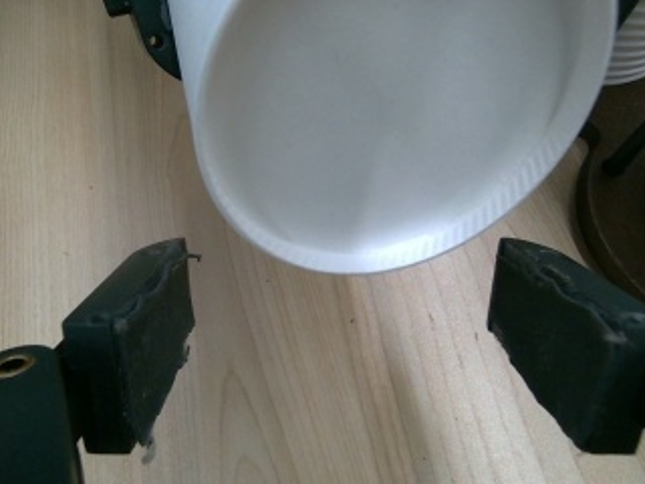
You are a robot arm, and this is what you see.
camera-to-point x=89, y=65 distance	23 cm
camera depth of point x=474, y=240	18 cm
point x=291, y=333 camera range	17 cm
